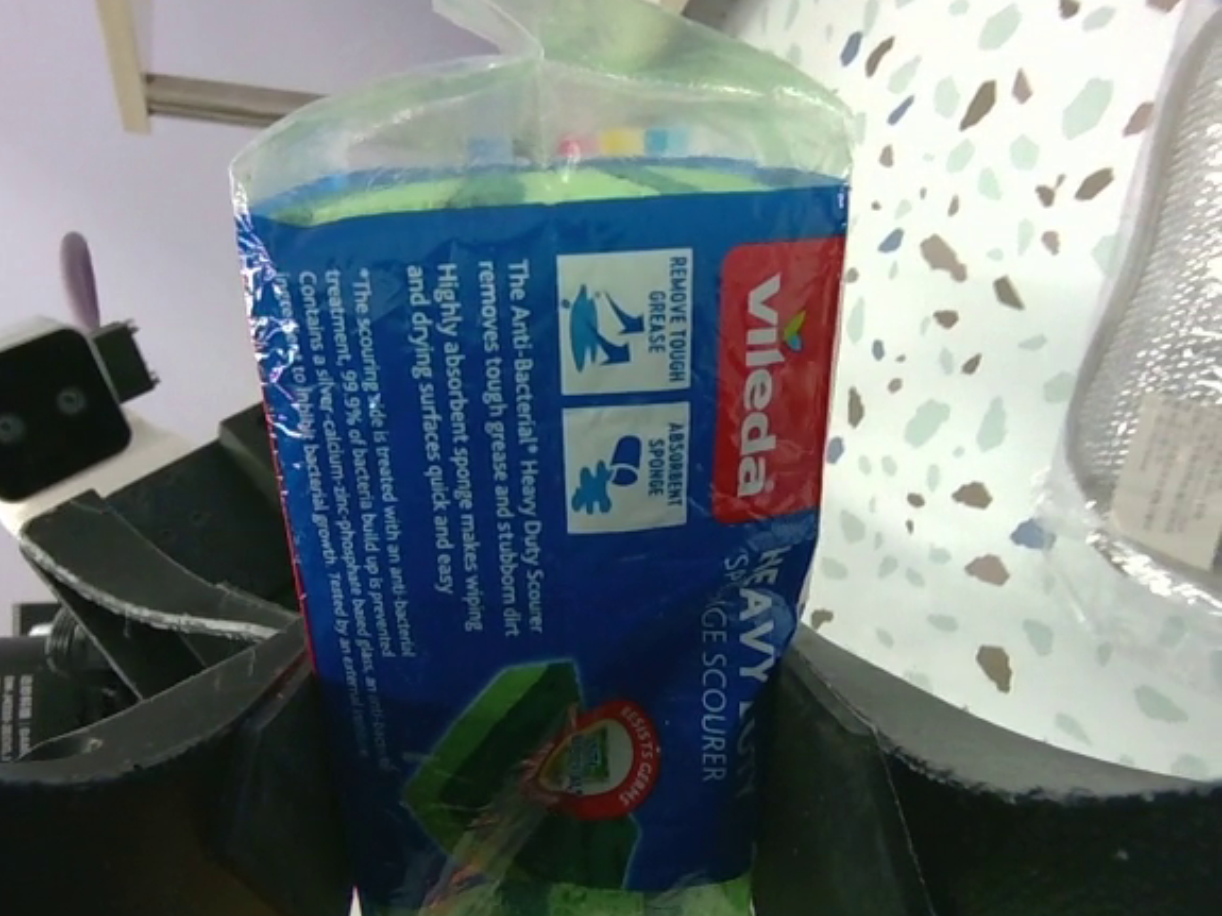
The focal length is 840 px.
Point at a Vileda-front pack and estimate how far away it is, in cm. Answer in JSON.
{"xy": [545, 266], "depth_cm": 8.0}
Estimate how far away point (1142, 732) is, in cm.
27.7
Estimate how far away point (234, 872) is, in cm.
7.4
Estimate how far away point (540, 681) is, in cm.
9.6
